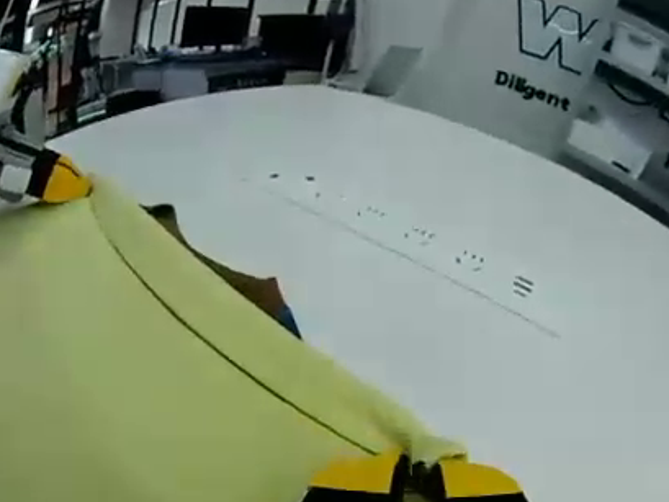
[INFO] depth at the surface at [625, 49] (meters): 1.034
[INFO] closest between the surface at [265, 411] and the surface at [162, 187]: surface at [265, 411]
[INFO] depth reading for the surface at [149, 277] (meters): 0.179
